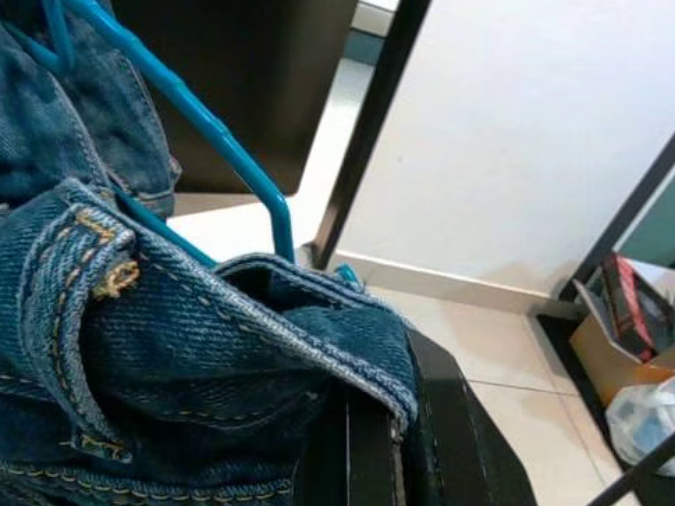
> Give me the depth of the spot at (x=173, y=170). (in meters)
0.267 m
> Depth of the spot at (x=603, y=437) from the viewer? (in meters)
1.286 m
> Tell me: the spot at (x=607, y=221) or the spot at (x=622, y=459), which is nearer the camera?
the spot at (x=622, y=459)
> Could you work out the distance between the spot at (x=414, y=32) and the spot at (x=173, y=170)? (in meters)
1.031 m
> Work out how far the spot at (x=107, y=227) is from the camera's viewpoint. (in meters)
0.079 m
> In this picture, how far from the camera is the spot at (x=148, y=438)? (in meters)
0.100 m
